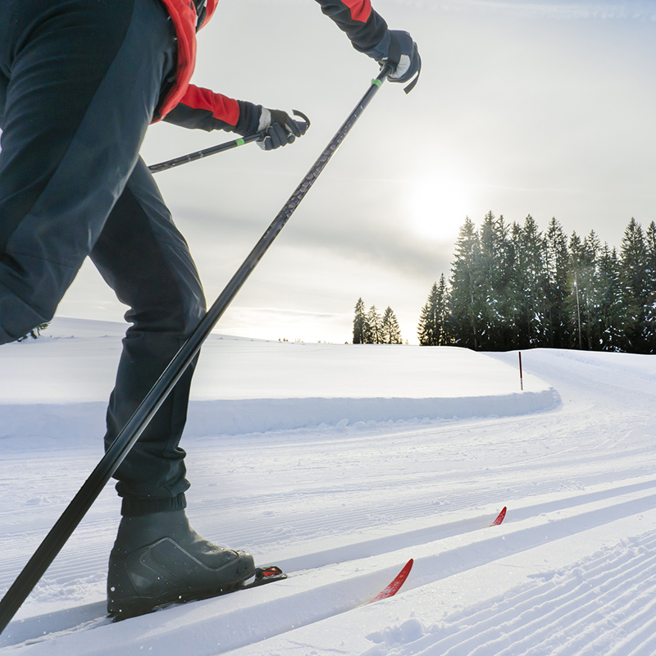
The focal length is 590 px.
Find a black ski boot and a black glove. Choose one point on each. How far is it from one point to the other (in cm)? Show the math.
Black ski boot: pixel (168, 564), depth ≈ 104.4 cm
Black glove: pixel (398, 56), depth ≈ 145.3 cm
Gap in the image plane ≈ 116.9 cm
Depth gap = 145.3 − 104.4 = 40.9 cm
Total distance = √(gap in the image plane² + depth gap²) = √(116.9² + 40.9²) = 123.8 cm
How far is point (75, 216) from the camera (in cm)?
77.4
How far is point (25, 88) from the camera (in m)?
0.767
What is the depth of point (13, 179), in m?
0.742
